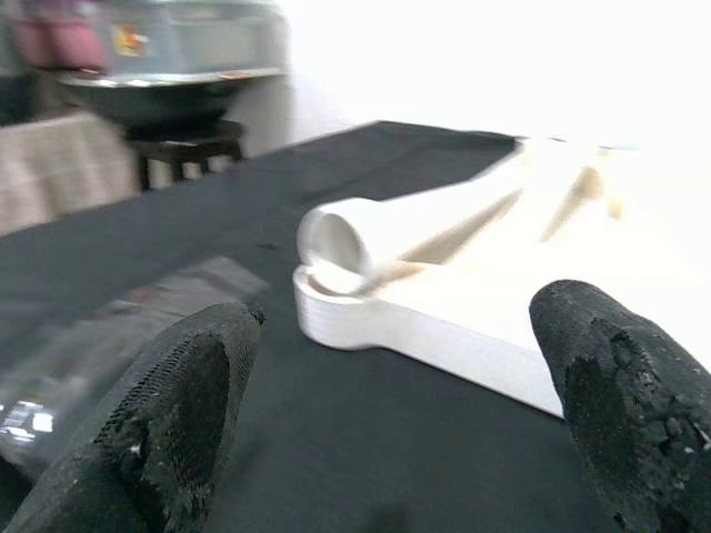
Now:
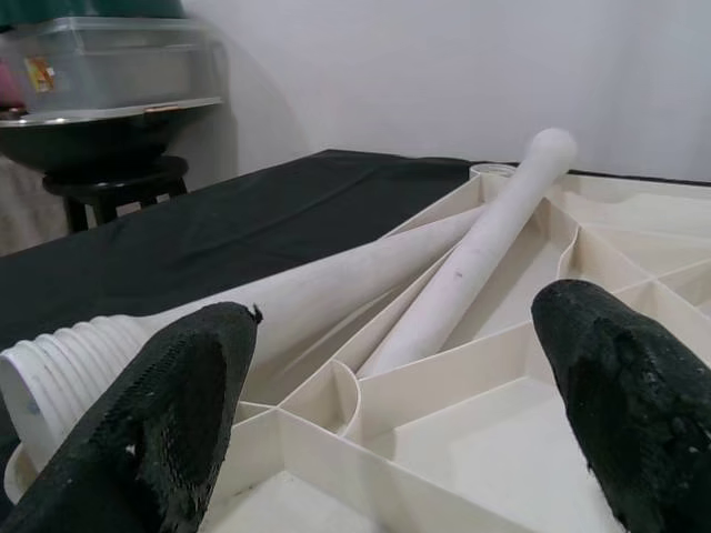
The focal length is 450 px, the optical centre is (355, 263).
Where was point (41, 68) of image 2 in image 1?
[128, 34]
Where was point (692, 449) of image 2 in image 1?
on the gripper
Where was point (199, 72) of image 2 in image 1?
[262, 44]
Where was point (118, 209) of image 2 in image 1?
[183, 166]
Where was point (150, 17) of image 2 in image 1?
out of view
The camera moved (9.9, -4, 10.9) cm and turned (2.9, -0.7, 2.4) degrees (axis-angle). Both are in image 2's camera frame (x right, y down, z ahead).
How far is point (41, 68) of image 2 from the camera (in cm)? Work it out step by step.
Match in image 1: (128, 34)
Lens distortion: small
Corrected for the turn = (128, 34) rotated by (-2.9, 0.7, -2.4) degrees = (131, 72)
Shift in x = 131 - 41 = 90 px
Pixels from centre = 131 - 355 = -224 px
Depth = (focal length * move right - pixels from centre * move ahead) / shift = (450 * 9.9 - (-224) * 10.9) / 90 = (4455 - (-2441.6)) / 90 = 6896.6 / 90 = 76.6 cm
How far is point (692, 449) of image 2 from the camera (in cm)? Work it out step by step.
Match in image 1: it moves with the camera, so can't triangulate
Depth by eye: about 5.7 cm
